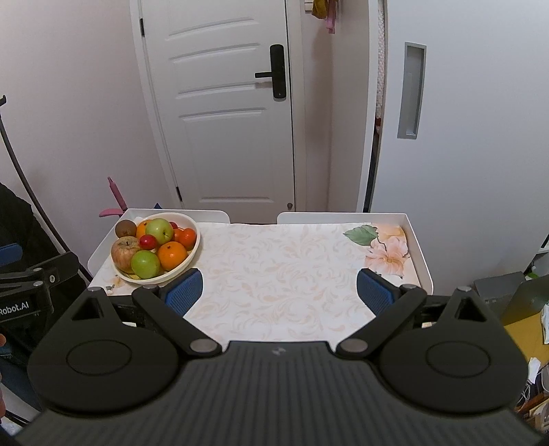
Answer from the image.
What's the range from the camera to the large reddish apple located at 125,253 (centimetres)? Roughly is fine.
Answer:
I'd say 41 cm.
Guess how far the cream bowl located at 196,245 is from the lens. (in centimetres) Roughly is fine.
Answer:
Maybe 47 cm.
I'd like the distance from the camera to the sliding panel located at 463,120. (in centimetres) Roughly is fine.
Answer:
42 cm.
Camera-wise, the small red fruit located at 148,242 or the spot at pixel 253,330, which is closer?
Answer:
Closer: the spot at pixel 253,330
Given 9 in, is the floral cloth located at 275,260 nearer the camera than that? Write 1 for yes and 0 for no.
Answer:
0
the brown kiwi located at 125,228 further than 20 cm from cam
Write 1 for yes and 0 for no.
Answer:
1
